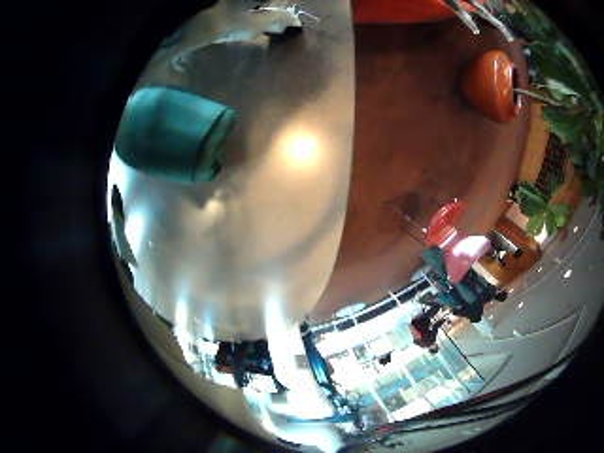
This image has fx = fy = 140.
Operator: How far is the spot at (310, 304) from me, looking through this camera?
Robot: Maybe 6 in.
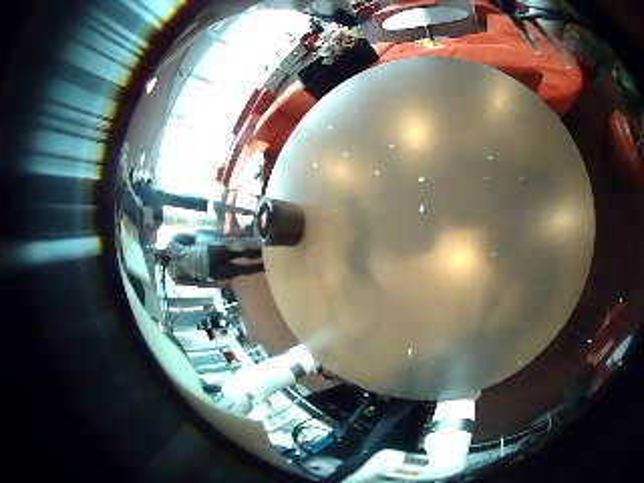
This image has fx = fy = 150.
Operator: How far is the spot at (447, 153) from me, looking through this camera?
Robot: Maybe 9 in.
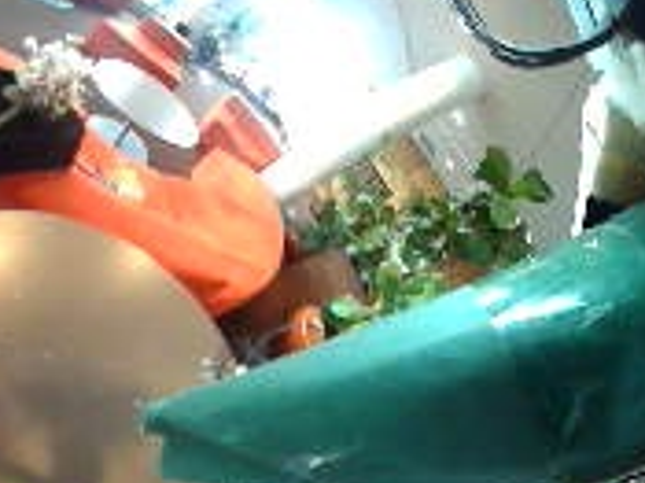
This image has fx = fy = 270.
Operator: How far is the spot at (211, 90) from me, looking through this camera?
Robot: Maybe 178 in.
